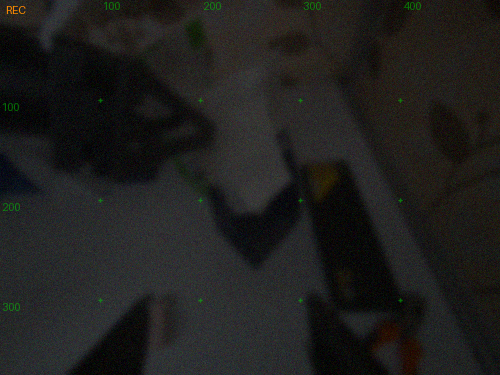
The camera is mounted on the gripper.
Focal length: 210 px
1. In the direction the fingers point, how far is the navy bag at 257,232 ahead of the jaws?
Around 19.3 cm.
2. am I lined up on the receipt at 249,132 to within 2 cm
No.
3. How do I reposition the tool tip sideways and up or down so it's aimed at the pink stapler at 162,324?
Left by 9.3 cm, then down by 22.0 cm.
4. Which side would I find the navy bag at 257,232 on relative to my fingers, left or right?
Right.
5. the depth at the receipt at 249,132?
Around 23.6 cm.
